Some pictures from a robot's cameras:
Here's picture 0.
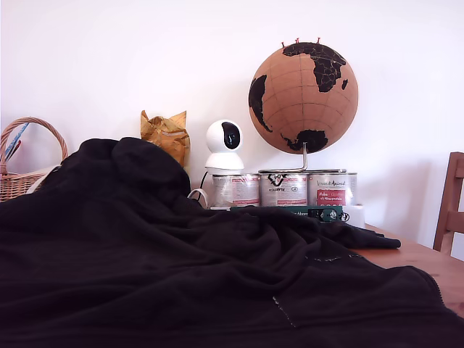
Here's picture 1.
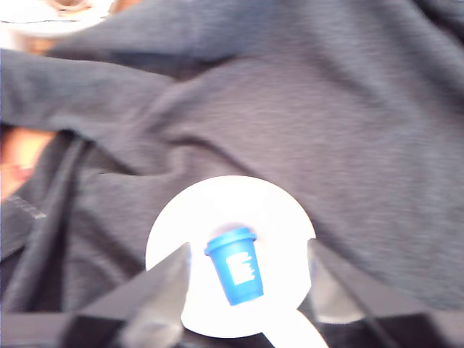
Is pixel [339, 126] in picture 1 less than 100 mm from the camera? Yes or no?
no
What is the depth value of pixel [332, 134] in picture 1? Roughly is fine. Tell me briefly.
Estimated at 280 mm.
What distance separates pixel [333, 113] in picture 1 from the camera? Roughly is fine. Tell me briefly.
Approximately 287 mm.
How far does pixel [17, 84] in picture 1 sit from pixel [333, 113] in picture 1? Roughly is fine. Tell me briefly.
Around 316 mm, point to point.
